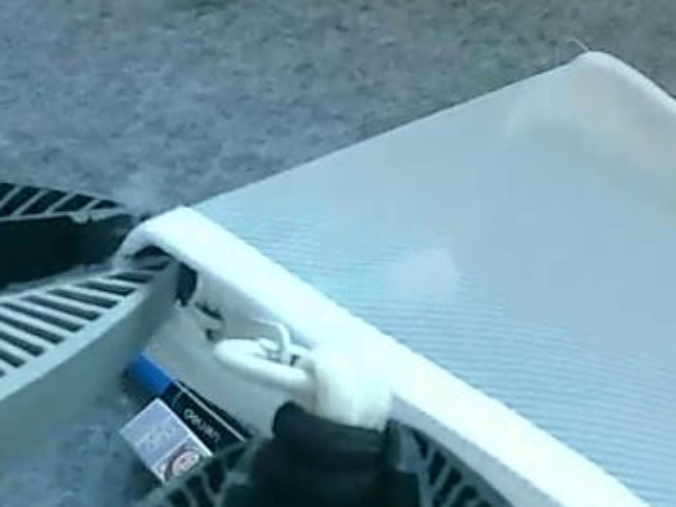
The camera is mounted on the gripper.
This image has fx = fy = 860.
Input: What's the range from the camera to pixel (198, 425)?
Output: 25.8 cm
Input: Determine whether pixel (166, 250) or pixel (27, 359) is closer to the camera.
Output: Pixel (27, 359)
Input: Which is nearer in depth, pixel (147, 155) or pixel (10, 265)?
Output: Pixel (10, 265)
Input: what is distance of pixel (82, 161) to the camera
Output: 35.0 cm
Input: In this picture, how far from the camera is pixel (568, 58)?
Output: 35.1 cm
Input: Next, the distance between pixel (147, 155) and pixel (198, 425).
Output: 13.2 cm
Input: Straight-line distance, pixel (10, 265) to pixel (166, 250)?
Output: 3.0 cm
